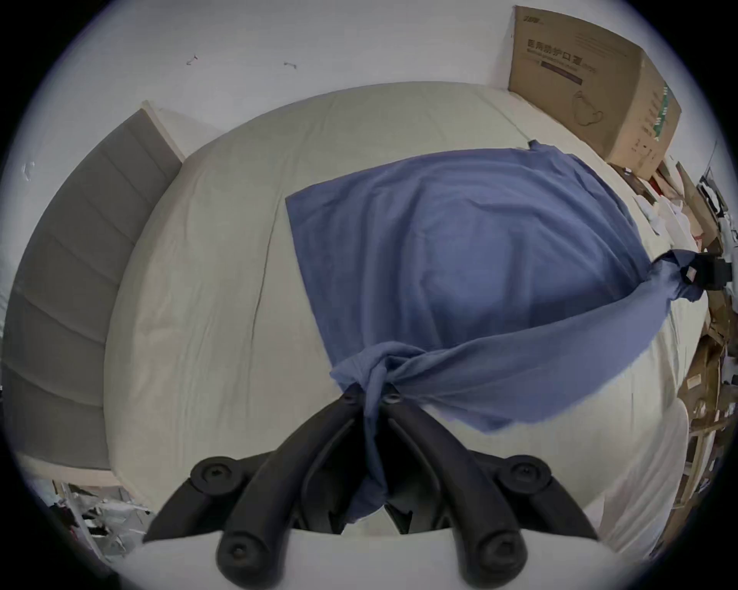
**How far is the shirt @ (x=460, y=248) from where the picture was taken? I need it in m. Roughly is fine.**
0.22

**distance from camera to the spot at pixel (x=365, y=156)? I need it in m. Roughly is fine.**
0.32

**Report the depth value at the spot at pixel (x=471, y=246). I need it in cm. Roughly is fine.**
22

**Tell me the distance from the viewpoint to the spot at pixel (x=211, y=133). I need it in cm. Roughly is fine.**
58

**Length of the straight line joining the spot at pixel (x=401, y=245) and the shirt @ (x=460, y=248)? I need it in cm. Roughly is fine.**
7

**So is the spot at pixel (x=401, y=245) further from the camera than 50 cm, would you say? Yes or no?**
No

